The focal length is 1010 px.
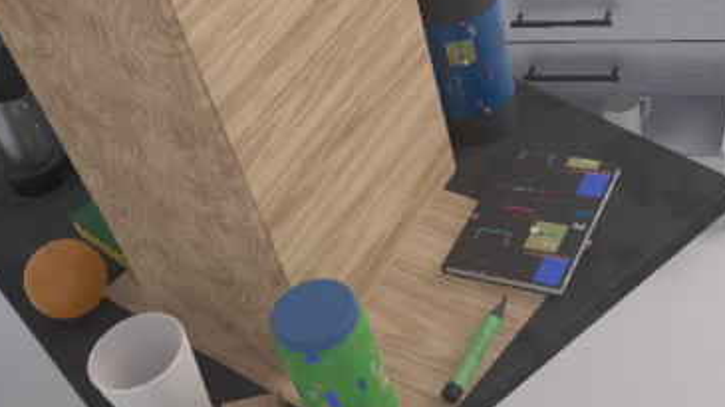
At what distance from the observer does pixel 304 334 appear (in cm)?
75.2

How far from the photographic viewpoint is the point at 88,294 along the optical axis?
39.77 inches

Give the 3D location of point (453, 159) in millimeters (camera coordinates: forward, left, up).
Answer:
(1073, -97, 46)

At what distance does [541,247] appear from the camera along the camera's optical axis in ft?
3.094

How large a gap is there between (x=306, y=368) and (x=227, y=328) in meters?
0.209

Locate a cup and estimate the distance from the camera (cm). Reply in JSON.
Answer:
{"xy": [163, 402], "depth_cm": 81.2}

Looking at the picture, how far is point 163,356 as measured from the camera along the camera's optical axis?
2.885ft

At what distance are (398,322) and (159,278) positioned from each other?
230 mm

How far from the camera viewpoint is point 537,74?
6.062ft

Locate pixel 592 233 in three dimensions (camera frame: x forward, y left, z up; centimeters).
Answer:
(95.7, -21.9, -2.8)

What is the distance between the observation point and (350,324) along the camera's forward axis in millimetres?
757

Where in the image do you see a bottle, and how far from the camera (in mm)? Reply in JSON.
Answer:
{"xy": [457, 4], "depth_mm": 981}

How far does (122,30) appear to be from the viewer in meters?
0.710

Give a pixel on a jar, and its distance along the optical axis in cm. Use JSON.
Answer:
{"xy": [334, 364], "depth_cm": 76.0}

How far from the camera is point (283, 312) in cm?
77.5
